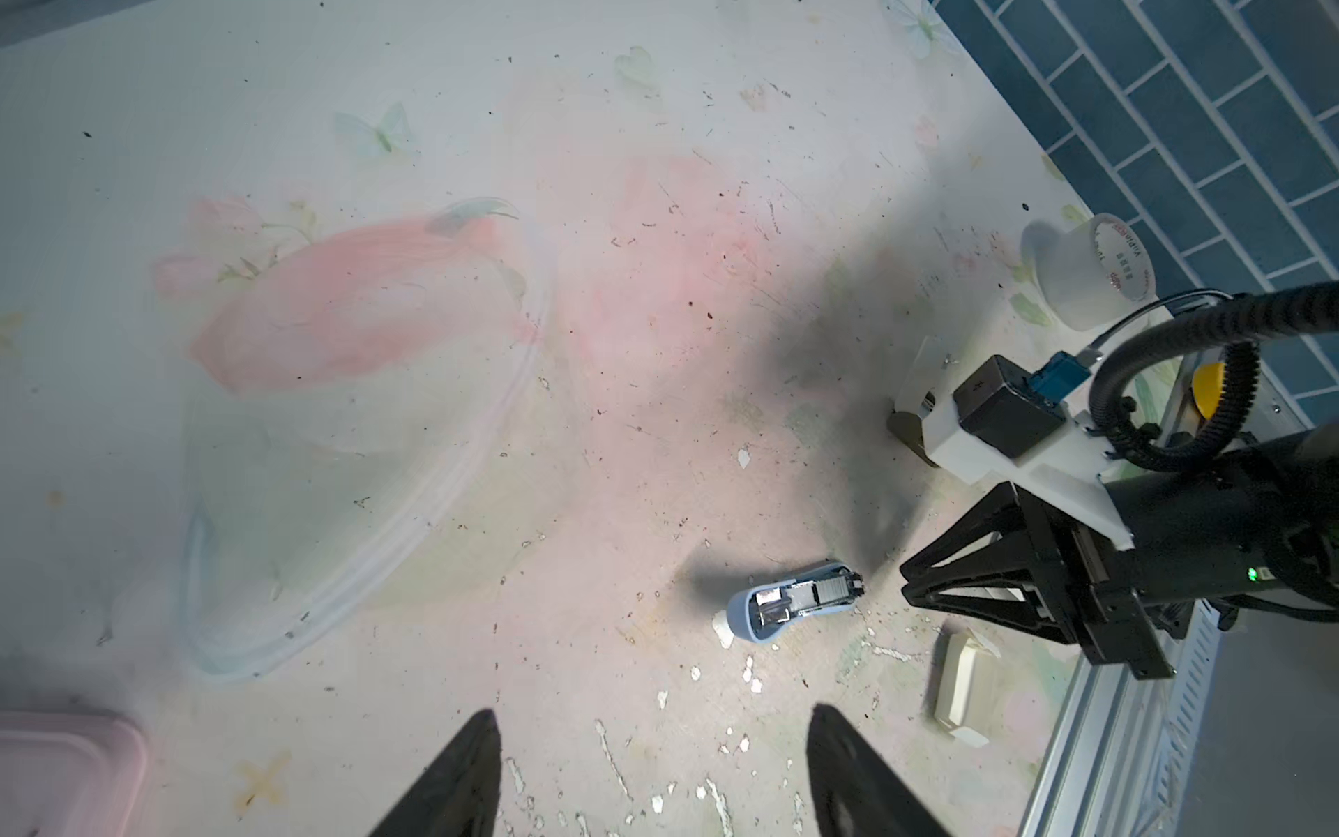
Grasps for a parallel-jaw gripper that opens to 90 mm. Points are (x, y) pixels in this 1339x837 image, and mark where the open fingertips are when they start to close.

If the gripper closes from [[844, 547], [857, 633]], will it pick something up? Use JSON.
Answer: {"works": false, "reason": "slips"}

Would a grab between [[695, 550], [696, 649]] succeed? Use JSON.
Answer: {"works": false, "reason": "misses"}

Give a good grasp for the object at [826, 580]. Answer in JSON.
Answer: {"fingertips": [[786, 558], [801, 632]]}

